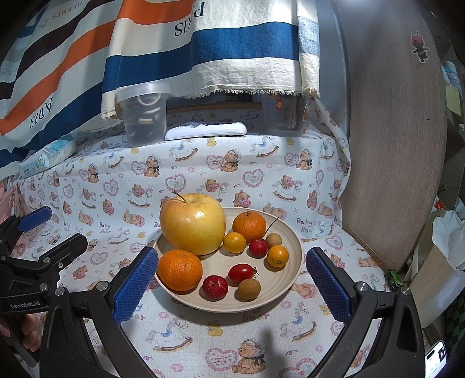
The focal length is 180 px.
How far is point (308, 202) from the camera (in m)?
0.29
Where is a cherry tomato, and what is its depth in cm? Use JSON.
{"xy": [239, 272], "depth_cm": 18.4}
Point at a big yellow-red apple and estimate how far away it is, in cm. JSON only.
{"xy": [194, 226], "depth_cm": 20.0}
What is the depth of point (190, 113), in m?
0.39
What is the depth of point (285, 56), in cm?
18.5
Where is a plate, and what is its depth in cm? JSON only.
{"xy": [275, 281], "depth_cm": 18.8}
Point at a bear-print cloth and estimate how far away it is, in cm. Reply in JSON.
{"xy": [107, 193], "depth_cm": 28.1}
